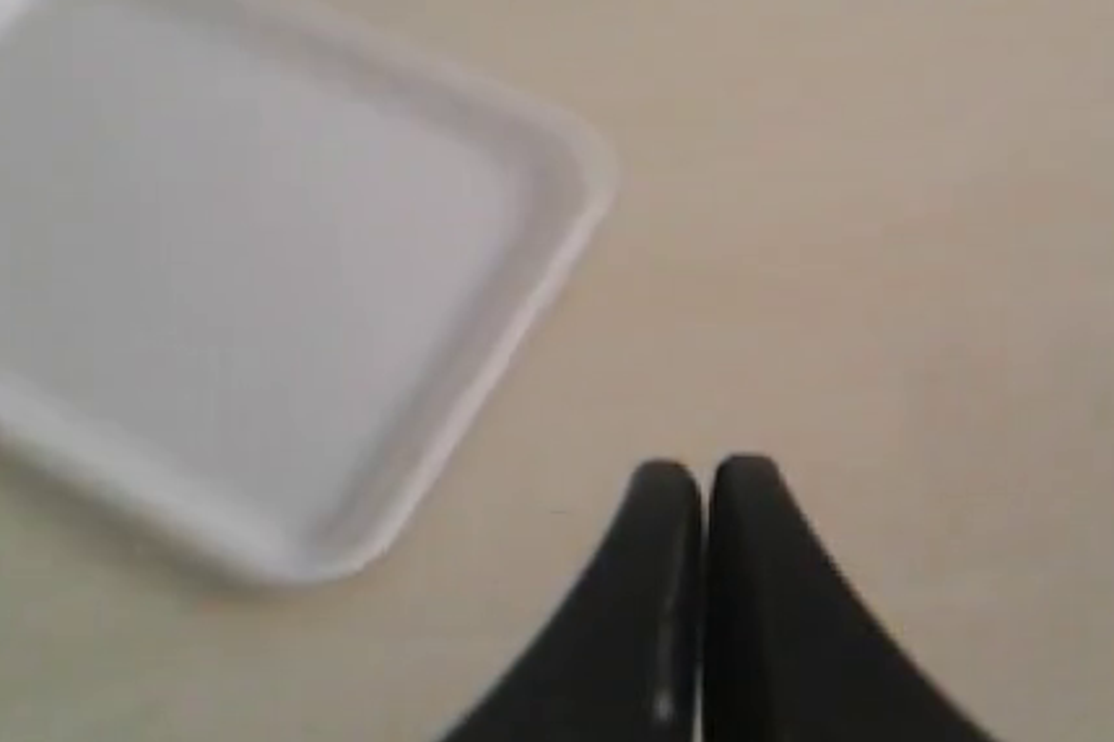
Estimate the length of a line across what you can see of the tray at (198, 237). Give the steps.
Actual span ≈ 18.8 cm
Opposite edges: (57, 477), (313, 17)
Span in pixels = √((313 - 57)² + (477 - 17)²) = 526 px
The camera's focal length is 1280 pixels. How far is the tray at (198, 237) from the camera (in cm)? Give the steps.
Distance = focal length · actual span / span in pixels = 1280 · 18.8 / 526 = 45.7 cm
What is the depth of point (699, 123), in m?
0.482
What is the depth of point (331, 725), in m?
0.371
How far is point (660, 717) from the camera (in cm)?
7.6
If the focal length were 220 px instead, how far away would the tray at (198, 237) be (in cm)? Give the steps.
Distance = focal length · actual span / span in pixels = 220 · 18.8 / 526 = 7.9 cm
